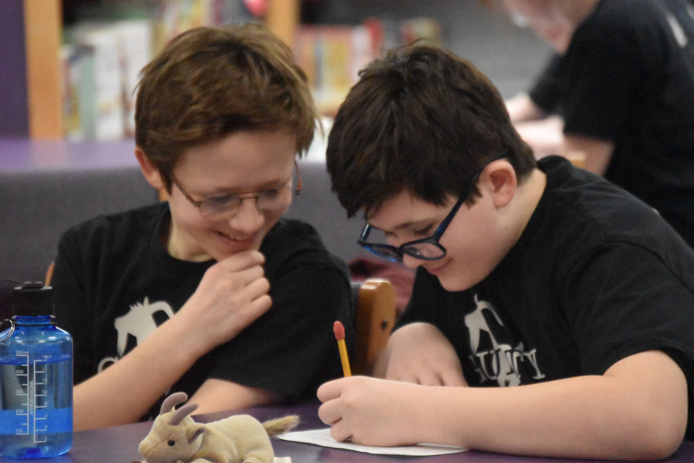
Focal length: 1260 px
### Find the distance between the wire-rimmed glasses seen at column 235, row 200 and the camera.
roughly 149.5 cm

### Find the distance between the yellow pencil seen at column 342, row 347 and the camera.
roughly 131.6 cm

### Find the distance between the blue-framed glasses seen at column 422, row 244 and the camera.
roughly 139.1 cm

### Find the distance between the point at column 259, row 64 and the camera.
roughly 153.6 cm

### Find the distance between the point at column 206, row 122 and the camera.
roughly 147.3 cm

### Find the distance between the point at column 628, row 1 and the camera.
roughly 213.3 cm

